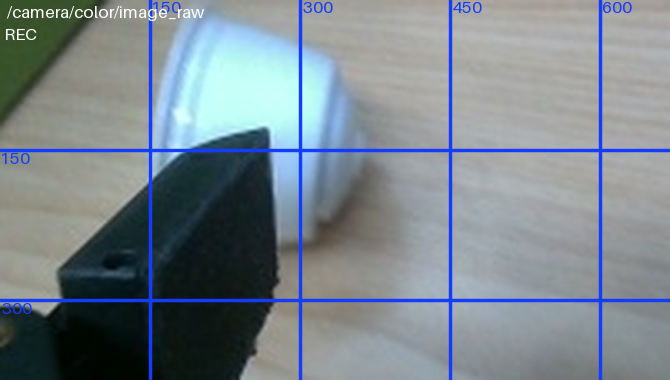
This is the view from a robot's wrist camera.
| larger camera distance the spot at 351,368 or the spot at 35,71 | the spot at 35,71 |
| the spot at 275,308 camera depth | 155 millimeters |
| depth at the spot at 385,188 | 165 millimeters |
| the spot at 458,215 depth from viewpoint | 156 millimeters |
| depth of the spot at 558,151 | 158 millimeters |
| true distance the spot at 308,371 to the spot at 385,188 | 44 millimeters |
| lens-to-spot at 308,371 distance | 145 millimeters |
